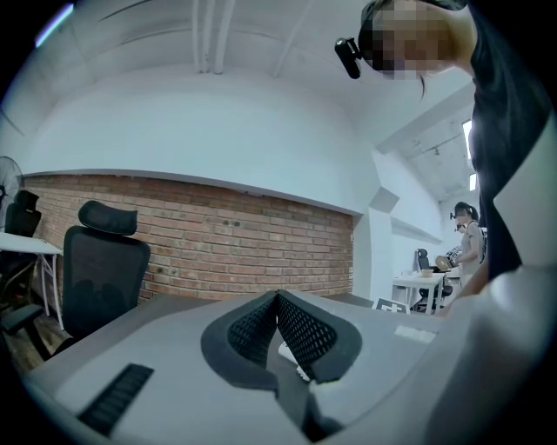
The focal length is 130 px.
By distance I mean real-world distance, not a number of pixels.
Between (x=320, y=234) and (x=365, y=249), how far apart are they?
1.494ft

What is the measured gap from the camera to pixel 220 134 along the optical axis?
2.595 feet

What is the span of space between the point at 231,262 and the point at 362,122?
2.065 metres

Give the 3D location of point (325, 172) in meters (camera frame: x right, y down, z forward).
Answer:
(0.398, -0.427, 1.026)

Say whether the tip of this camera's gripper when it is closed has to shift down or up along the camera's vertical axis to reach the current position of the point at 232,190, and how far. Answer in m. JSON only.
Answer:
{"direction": "up", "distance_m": 0.286}

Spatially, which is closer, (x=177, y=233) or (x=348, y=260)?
(x=177, y=233)

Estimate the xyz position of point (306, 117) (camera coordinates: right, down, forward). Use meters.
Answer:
(0.289, -1.076, 1.111)

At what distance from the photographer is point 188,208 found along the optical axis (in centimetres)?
77.2

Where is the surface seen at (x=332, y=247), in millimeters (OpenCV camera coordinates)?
(465, 207, 1084)

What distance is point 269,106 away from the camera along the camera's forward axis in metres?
0.989

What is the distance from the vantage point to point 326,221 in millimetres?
1115

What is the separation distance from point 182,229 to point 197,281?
346mm

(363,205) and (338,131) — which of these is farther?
(338,131)

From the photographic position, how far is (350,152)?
122.4 centimetres

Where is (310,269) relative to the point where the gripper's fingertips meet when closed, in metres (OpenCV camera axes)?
(0.241, 0.308, 0.867)

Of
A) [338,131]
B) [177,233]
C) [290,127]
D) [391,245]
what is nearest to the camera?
[177,233]

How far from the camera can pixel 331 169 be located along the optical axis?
1.055 m

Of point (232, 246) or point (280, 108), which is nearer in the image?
point (232, 246)

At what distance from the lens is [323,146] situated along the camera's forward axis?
1.087 metres

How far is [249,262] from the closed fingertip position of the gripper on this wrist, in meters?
0.785

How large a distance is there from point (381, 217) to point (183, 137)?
5.977 ft

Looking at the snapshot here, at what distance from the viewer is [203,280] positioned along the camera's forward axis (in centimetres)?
72.3

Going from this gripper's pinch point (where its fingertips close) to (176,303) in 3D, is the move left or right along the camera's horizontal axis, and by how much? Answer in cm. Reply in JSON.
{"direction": "left", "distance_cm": 47.5}

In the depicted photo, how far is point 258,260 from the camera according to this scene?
86.3 cm

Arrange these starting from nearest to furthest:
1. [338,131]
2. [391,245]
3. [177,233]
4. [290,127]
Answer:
1. [177,233]
2. [290,127]
3. [391,245]
4. [338,131]

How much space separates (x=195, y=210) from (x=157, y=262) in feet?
1.379

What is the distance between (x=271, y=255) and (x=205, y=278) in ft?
1.511
